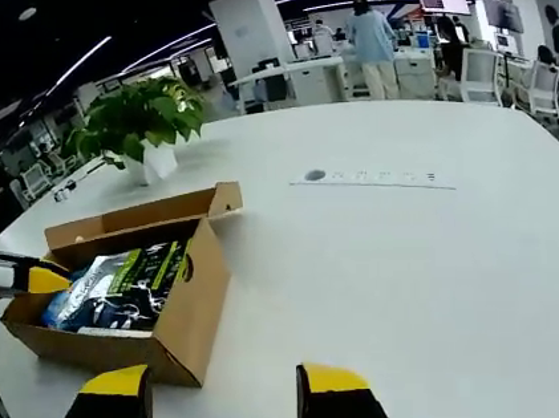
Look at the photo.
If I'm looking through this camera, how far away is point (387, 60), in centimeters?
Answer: Approx. 219.5 centimeters.
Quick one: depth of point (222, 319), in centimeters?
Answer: Approx. 28.0 centimeters.
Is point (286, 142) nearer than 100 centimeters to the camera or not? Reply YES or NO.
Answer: YES.
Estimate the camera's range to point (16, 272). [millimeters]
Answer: Approx. 191 millimeters.
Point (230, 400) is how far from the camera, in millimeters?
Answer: Approx. 197 millimeters.
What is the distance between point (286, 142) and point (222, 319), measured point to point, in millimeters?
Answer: Approx. 521 millimeters.
